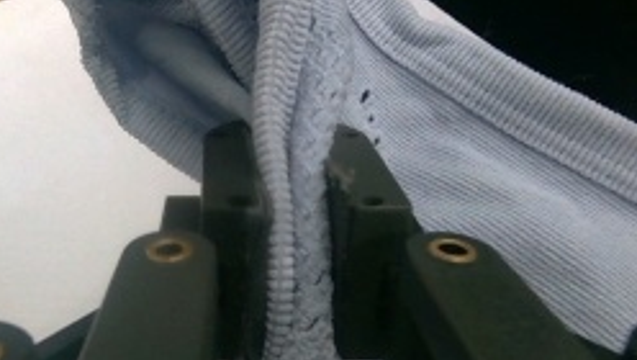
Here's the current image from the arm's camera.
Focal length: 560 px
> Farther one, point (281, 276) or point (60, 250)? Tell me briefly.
Farther: point (60, 250)
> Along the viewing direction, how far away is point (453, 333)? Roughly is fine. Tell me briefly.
The depth is 67 mm.
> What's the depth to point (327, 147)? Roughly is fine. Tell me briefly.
Its depth is about 107 mm.
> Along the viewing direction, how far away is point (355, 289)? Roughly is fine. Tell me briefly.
Approximately 90 mm.
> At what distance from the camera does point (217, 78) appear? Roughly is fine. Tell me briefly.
Close to 128 mm.
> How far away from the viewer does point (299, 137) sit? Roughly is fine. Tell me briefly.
Approximately 104 mm.
